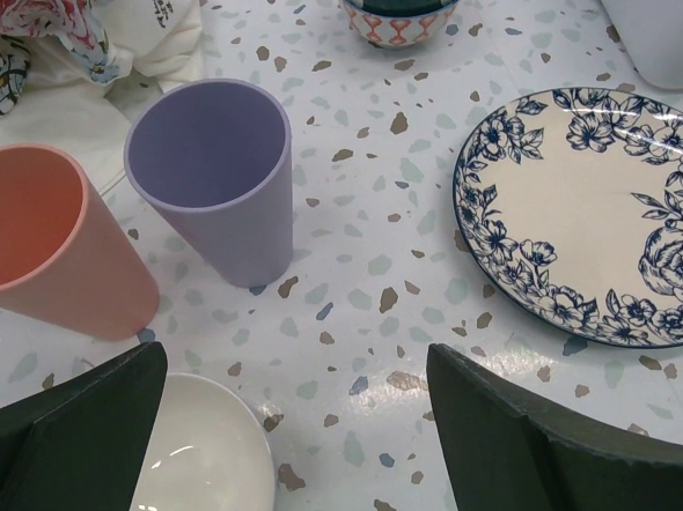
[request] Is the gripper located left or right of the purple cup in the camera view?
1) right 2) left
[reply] 1) right
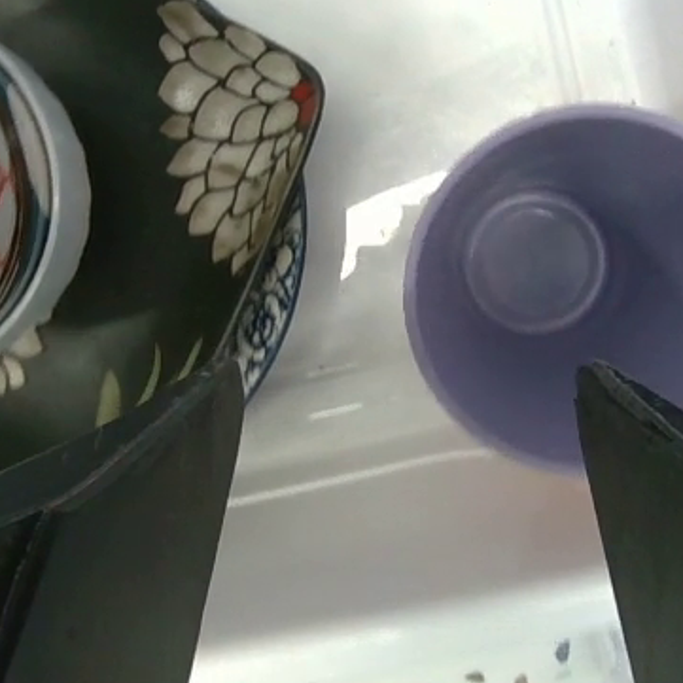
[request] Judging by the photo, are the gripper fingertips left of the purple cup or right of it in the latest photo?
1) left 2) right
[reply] 1) left
